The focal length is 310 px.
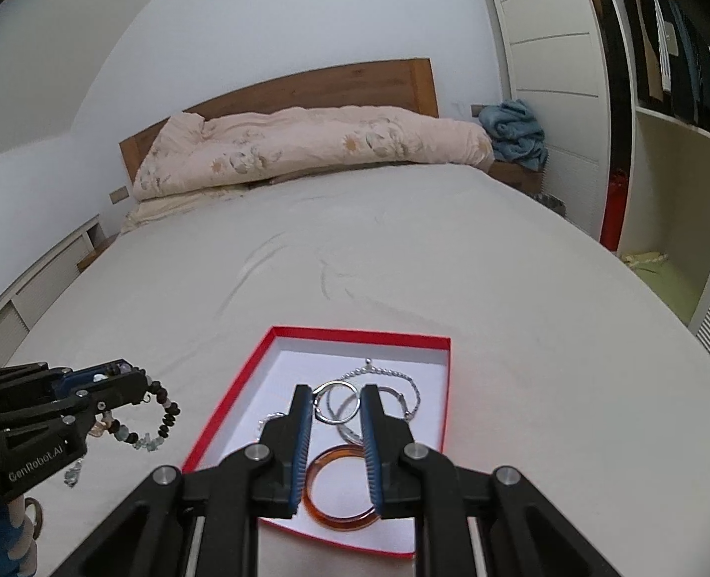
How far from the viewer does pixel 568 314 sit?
33.9cm

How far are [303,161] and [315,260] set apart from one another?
72.9cm

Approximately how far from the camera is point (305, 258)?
1.860 feet

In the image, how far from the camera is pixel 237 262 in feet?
1.987

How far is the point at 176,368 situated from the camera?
358 millimetres

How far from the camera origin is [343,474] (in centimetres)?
21.8

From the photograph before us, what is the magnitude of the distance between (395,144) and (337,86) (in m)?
0.596

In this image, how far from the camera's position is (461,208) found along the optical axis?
692 millimetres

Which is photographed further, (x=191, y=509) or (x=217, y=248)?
(x=217, y=248)

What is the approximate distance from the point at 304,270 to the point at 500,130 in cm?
132.7

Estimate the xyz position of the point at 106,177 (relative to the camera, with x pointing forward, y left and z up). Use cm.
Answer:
(142.4, 160.7, 78.2)

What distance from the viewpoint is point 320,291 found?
1.519 ft

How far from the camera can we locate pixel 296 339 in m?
0.343

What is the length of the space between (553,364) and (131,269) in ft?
3.306

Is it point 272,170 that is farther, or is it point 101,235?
point 101,235

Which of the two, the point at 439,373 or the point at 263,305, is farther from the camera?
the point at 263,305

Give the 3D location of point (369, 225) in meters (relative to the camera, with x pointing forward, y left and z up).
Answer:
(0.658, -0.033, 0.137)

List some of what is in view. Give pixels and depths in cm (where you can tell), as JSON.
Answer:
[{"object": "rumpled pink floral duvet", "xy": [311, 147], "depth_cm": 109.2}, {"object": "shallow red box", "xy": [222, 411], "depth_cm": 25.6}, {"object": "thin silver ring", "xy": [336, 402]}, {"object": "small dark ring", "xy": [38, 511]}]
